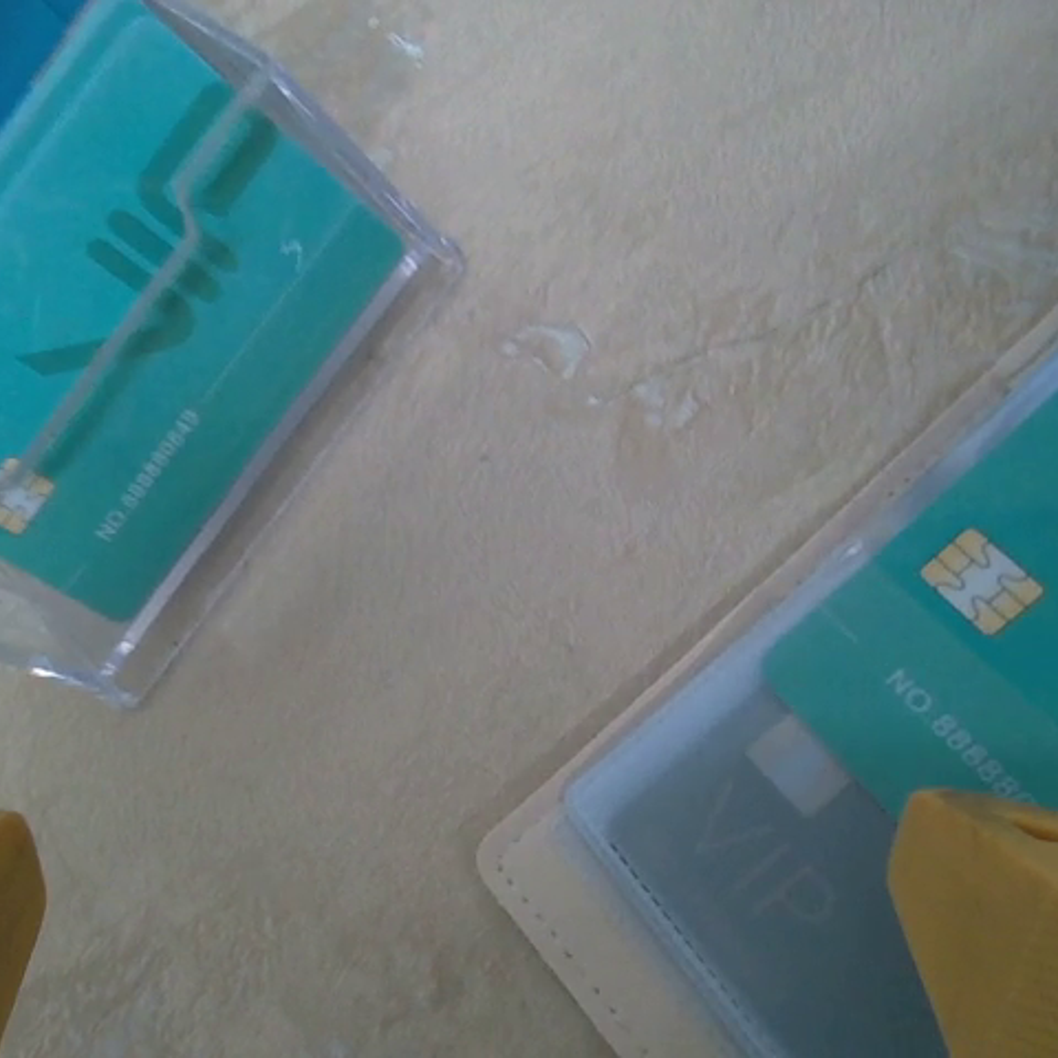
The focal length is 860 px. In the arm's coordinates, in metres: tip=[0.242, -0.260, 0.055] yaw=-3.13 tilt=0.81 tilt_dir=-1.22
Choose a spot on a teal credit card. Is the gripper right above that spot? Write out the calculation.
Teal credit card: pixel (113, 170)
Where the gripper would land: (542, 823)
Offset right in the image ~ -0.056 m
Offset up in the image ~ 0.098 m
Image right, in the arm's axes = (cos(yaw), sin(yaw)) = (cos(-3.13), sin(-3.13)) = (-1.000, -0.012)
Image up, in the arm's axes = (-sin(yaw), cos(yaw)) = (0.012, -1.000)
Move = offset right * image right + offset up * image up = -0.056 * (-1.000, -0.012) + 0.098 * (0.012, -1.000) = (0.057, -0.097) m
Target = tip + move = (0.242, -0.260) + (0.057, -0.097) = (0.299, -0.357) m
Distance to move = sqrt(0.057**2 + (-0.097)**2) = 0.113 m
Lined up (within 0.02 m)? 0.113 >= 0.02, so no
